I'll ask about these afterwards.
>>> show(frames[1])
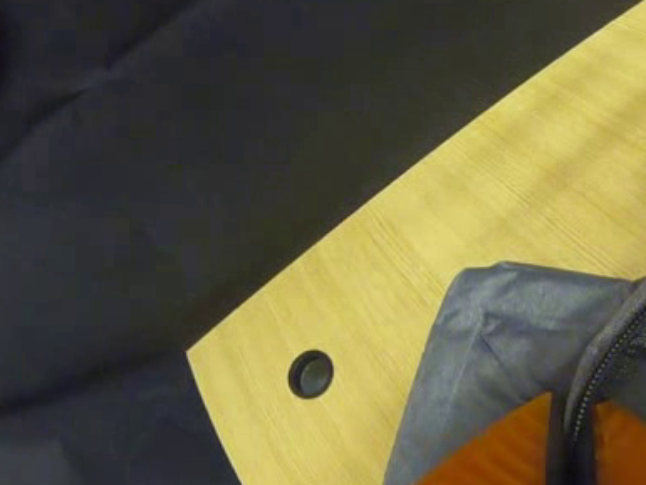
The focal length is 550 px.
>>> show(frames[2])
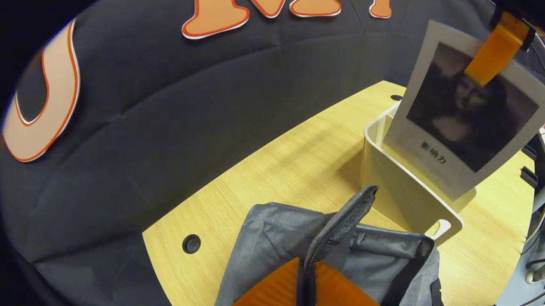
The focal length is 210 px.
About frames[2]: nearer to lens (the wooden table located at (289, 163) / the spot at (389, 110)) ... spot at (389, 110)
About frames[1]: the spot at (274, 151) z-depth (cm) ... 50.2
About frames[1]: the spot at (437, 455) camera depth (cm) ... 38.9
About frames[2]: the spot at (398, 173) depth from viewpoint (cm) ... 28.3
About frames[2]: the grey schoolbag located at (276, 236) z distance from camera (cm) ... 36.3
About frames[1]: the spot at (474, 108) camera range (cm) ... 57.2
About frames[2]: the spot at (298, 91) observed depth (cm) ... 54.7
